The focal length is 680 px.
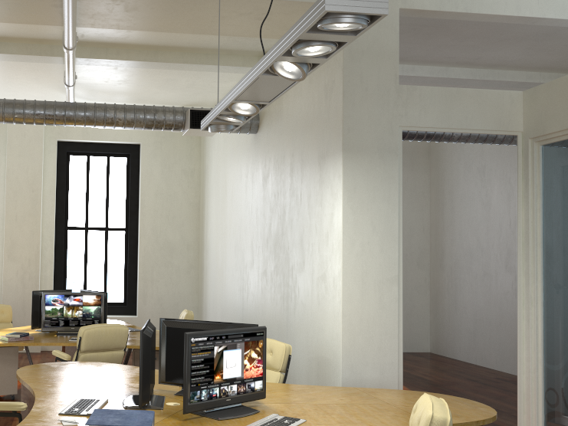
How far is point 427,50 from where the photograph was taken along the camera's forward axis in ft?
29.9

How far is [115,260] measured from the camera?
20.2 m

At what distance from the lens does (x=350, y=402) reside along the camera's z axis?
16.7 ft

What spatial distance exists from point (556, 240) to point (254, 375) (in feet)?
10.9

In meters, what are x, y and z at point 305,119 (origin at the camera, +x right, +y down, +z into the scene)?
(0.21, -1.00, 7.44)

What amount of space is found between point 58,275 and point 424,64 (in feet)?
23.9

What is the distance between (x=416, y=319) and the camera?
14226mm

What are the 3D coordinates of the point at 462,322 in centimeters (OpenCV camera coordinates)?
(318, 200, 1323)

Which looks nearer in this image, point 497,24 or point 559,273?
point 559,273

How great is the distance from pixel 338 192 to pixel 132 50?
12.2 ft

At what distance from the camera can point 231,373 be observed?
14.9ft

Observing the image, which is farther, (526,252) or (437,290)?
(437,290)

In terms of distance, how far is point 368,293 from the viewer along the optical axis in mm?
6442

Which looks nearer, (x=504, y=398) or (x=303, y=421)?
(x=303, y=421)

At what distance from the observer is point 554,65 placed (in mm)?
9995

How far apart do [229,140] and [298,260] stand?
12.5 feet

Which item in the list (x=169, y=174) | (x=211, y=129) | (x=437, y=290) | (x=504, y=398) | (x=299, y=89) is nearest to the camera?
(x=211, y=129)

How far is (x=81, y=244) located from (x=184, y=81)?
1080cm

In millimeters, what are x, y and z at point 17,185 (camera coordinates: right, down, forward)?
(-4816, -520, 11760)

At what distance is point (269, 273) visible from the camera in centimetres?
851

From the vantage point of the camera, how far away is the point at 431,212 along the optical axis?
14.4 meters

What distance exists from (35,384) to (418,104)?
426 centimetres

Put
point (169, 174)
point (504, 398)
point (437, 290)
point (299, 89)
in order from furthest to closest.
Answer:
1. point (437, 290)
2. point (169, 174)
3. point (504, 398)
4. point (299, 89)
